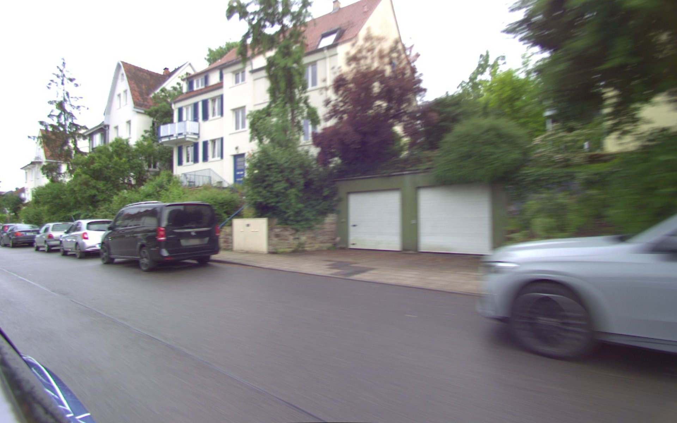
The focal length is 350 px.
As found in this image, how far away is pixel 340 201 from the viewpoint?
14.3 meters

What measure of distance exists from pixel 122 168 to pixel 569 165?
90.1 ft

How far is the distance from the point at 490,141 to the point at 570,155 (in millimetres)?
2514

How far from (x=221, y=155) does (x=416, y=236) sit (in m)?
16.7

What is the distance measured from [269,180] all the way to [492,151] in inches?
292

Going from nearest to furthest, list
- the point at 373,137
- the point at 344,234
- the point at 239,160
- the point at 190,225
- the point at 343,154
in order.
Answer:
1. the point at 190,225
2. the point at 373,137
3. the point at 344,234
4. the point at 343,154
5. the point at 239,160

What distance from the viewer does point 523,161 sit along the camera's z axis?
413 inches

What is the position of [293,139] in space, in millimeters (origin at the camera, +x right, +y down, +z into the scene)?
(-1639, -2892, 14713)

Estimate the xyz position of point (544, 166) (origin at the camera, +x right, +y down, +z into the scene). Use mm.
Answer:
(5869, -1171, 9783)

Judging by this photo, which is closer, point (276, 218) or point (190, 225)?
point (190, 225)

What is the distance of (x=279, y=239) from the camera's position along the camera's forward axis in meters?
12.5

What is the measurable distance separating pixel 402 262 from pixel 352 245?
4.99 m

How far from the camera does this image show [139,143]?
28.1 m

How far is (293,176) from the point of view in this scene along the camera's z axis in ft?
44.4

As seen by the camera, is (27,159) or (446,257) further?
(27,159)

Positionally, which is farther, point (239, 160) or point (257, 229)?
point (239, 160)

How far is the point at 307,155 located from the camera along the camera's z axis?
1424 cm

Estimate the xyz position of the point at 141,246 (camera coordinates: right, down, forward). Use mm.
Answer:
(-5500, 1024, 10090)

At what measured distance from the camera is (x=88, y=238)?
13.9 m

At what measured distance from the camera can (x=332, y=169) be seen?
601 inches

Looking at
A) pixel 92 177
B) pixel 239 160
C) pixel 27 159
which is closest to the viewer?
pixel 239 160

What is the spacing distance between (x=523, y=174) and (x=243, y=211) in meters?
12.2

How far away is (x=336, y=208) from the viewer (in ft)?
47.1
